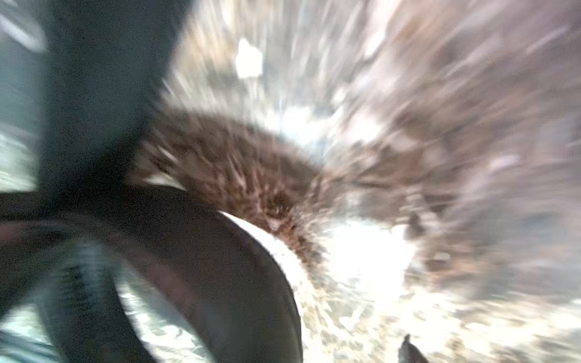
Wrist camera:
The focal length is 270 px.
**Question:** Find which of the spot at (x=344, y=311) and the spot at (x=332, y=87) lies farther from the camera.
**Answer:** the spot at (x=344, y=311)

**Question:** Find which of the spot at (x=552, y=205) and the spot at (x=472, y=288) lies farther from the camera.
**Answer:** the spot at (x=472, y=288)

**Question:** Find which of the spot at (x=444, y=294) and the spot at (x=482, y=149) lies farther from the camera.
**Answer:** the spot at (x=444, y=294)

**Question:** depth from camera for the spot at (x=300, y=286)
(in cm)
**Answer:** 12.6 cm

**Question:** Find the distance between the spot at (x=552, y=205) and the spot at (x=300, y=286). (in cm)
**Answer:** 10.2 cm

